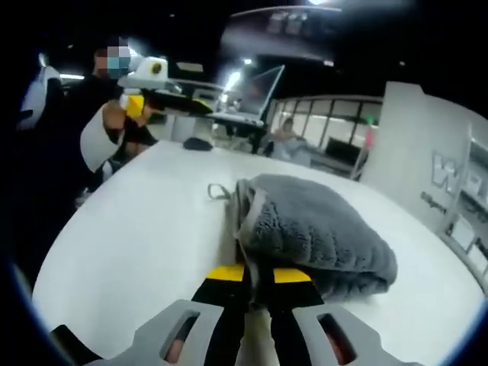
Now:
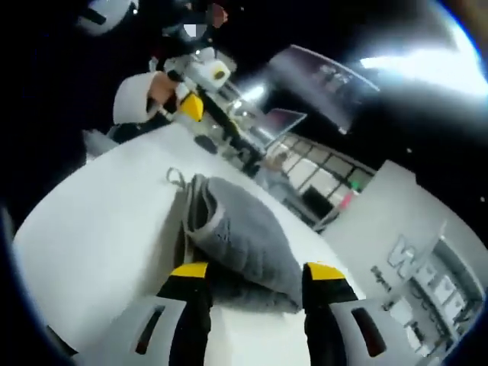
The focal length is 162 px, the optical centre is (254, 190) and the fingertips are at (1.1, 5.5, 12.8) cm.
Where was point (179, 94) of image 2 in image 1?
[123, 105]
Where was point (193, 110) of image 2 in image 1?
[134, 109]
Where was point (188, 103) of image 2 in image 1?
[130, 106]
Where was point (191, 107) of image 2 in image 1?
[132, 106]
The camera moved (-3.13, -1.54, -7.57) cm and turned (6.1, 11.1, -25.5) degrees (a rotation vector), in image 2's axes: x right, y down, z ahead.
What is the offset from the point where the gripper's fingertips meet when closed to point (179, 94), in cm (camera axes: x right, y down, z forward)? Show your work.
Same point in image 1: (123, 105)
Lens distortion: too large to triangulate
Depth ≈ 19.9 cm
Right of the camera ≈ -11.6 cm
Down from the camera ≈ -14.9 cm
Offset = (right, down, depth) - fingertips = (-11.6, -14.9, 19.9) - (1.1, 5.5, 12.8) = (-12.7, -20.4, 7.1) cm
Would the fingertips close on that exact spot? no
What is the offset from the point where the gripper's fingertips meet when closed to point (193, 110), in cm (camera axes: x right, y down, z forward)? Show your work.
Same point in image 1: (134, 109)
Lens distortion: too large to triangulate
Depth ≈ 18.7 cm
Right of the camera ≈ -8.2 cm
Down from the camera ≈ -10.6 cm
Offset = (right, down, depth) - fingertips = (-8.2, -10.6, 18.7) - (1.1, 5.5, 12.8) = (-9.3, -16.1, 5.9) cm
Would the fingertips close on that exact spot? no
